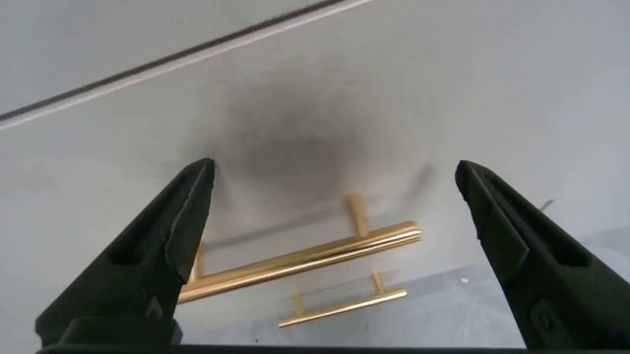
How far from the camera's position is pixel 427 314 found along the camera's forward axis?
1.724 feet

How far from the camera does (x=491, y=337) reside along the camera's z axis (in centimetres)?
49.2

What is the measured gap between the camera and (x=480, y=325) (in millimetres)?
502

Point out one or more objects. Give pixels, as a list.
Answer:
- handle [305, 261]

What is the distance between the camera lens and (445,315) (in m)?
0.519

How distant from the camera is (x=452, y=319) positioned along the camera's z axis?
514 millimetres
